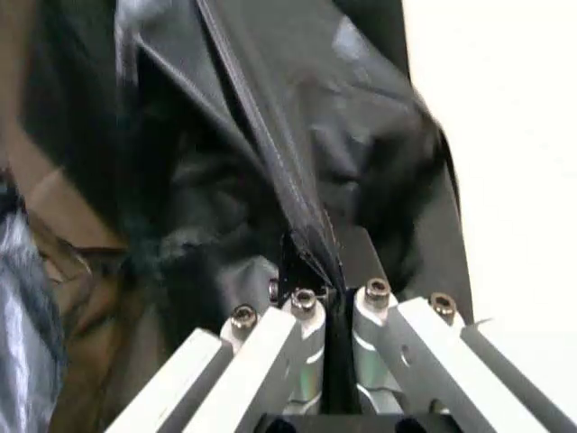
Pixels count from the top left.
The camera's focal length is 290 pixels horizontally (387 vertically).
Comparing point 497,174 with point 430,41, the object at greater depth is point 497,174.
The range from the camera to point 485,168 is 24.4 cm.
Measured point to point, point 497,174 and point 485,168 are 1.1 cm apart.
